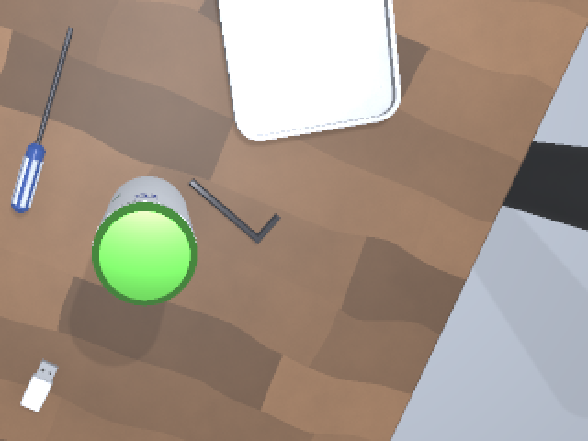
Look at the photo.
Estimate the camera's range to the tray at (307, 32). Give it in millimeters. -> 474
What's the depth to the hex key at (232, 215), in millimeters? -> 482
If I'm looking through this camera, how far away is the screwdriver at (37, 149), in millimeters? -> 444
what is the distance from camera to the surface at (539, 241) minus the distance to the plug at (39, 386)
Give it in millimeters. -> 903
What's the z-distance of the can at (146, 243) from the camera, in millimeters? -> 345
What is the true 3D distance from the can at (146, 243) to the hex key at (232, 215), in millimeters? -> 141
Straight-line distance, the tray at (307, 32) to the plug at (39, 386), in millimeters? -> 299
